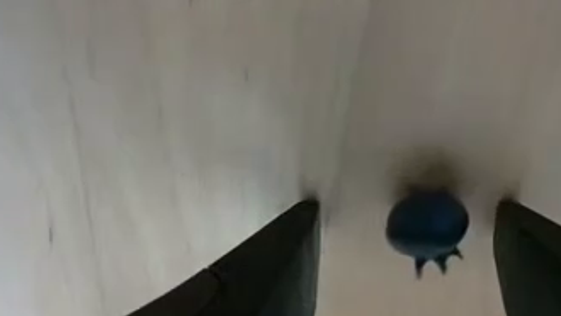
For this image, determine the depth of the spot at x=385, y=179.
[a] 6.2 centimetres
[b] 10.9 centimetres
b
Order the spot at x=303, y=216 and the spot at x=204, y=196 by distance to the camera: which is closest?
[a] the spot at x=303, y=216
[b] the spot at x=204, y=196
a
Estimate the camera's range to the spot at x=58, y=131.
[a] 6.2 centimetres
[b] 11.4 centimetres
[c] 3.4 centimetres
b
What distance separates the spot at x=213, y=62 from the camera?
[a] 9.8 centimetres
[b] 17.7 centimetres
a
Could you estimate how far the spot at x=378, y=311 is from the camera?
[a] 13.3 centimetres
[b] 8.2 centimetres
a
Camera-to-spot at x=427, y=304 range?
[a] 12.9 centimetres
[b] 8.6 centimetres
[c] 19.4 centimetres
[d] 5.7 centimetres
a
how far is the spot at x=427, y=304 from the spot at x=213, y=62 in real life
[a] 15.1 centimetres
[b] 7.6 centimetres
b
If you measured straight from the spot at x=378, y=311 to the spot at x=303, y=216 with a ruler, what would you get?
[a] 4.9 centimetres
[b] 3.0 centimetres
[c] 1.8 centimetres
a
